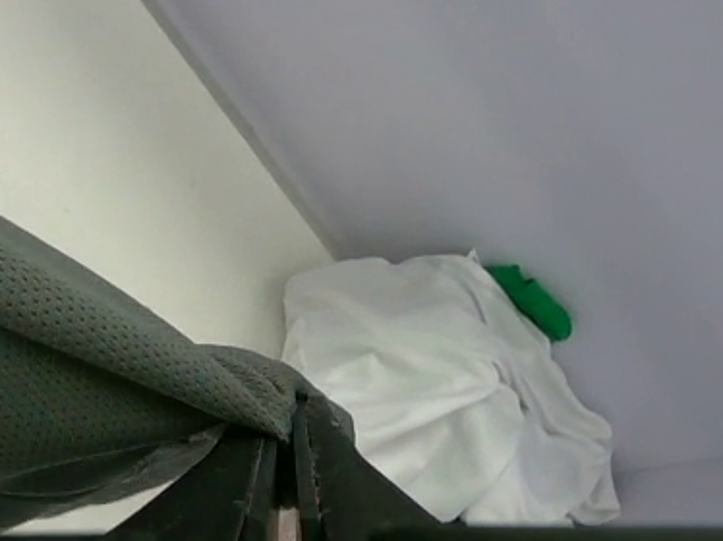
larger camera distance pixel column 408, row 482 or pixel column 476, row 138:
pixel column 476, row 138
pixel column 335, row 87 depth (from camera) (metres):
0.717
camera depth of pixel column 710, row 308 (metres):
0.677
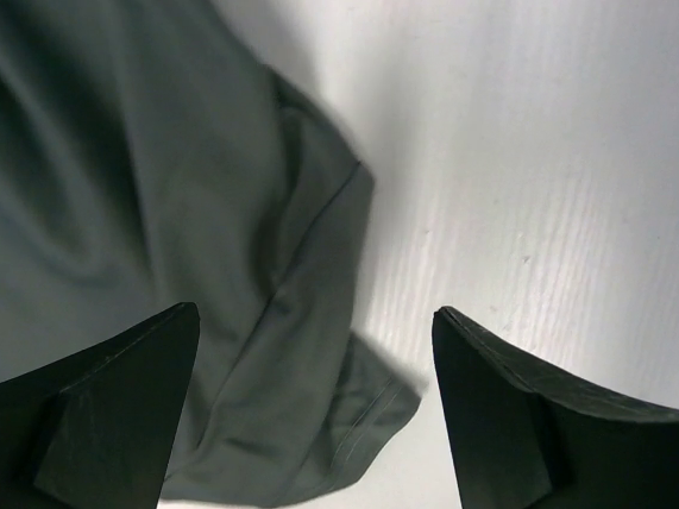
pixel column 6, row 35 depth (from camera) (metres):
0.181
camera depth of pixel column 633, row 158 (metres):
0.177
